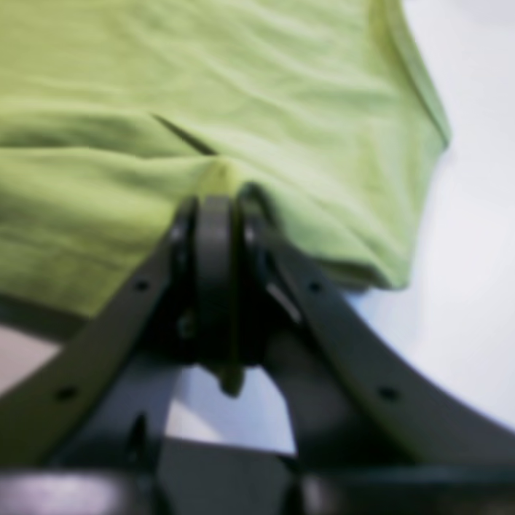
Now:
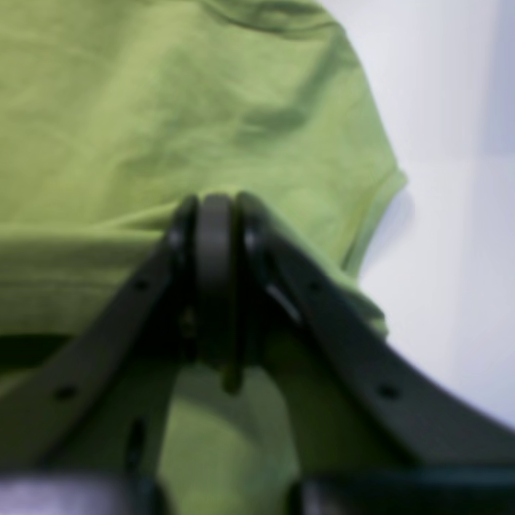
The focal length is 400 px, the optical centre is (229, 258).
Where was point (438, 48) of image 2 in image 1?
out of view
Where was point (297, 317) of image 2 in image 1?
on the gripper
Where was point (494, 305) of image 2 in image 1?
out of view
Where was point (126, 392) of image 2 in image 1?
on the gripper
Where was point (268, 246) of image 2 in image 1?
on the gripper
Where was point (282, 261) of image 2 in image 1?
on the gripper
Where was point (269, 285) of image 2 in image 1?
on the gripper
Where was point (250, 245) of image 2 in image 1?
on the gripper
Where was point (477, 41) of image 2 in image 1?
out of view
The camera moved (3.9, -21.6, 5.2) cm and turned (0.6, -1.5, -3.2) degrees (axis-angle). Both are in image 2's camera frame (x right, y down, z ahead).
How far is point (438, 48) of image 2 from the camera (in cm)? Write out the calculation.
Same point in image 1: out of view, so can't triangulate
Depth ≈ 26.9 cm
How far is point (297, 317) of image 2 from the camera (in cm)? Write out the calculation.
Same point in image 1: it moves with the camera, so can't triangulate
Depth ≈ 7.7 cm
